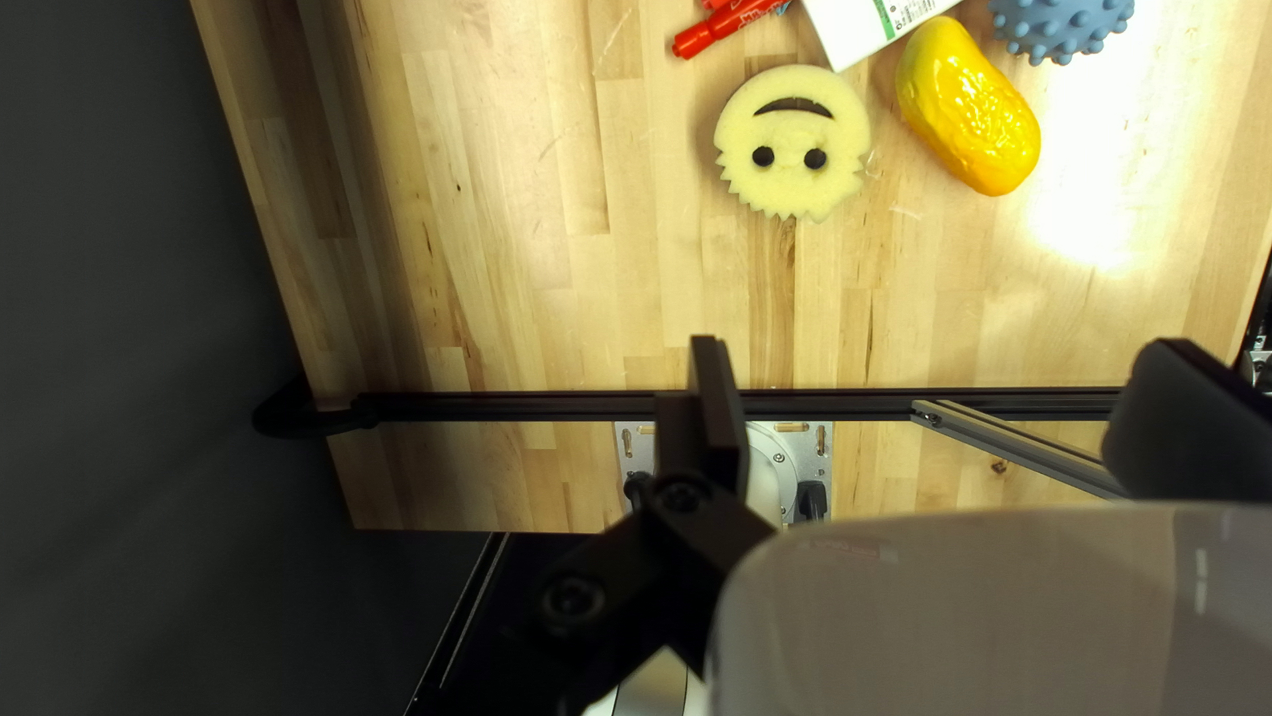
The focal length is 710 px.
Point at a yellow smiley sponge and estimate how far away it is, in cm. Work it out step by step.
Location: (792, 128)
Edge pixels: (776, 215), (806, 65)
Size in the image = sqrt((806 - 776)**2 + (215 - 65)**2) = 153 px
Physical size ~ 9.5 cm
Depth = focal length * physical size / size in the image = 710 * 9.5 / 153 = 44.1 cm
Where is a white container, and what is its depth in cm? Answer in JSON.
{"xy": [854, 33], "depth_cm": 44.1}
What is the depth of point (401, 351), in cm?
62.5
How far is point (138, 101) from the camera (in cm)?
50.9
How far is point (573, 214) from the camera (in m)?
0.548
